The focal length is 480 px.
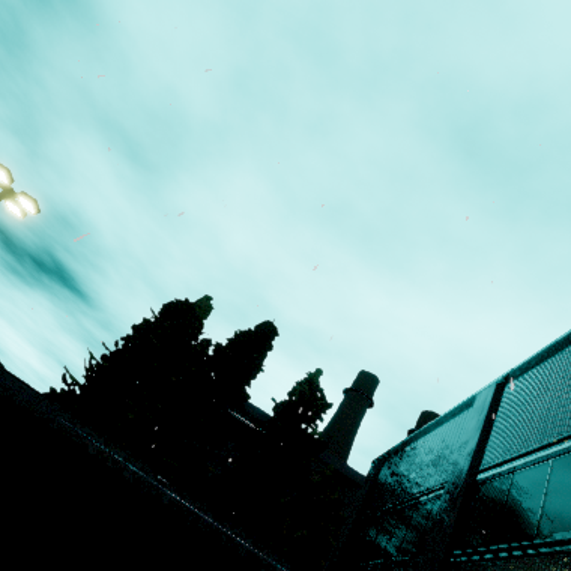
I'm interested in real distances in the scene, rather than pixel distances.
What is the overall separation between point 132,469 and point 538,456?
6.97 metres

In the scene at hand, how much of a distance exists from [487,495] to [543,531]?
2292 mm

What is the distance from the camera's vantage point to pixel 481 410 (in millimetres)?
11234

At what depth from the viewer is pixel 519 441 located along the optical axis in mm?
9166

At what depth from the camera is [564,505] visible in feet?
23.0

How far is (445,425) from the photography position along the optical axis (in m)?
13.8

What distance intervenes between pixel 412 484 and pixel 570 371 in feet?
21.3

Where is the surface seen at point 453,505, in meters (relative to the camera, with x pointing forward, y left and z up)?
(9.77, -3.51, -4.59)

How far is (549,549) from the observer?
6.59 m

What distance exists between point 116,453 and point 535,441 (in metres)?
7.41

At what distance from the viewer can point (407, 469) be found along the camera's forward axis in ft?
48.3

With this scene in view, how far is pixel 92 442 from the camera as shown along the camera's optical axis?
483 cm

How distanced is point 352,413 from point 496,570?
4011cm

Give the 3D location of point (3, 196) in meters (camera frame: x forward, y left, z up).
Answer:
(17.52, 9.88, 3.13)

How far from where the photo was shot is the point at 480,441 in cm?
1045

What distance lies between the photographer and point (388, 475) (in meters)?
16.4

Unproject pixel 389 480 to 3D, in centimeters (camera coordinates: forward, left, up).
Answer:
(1591, -356, -656)

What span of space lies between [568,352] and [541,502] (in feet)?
10.5
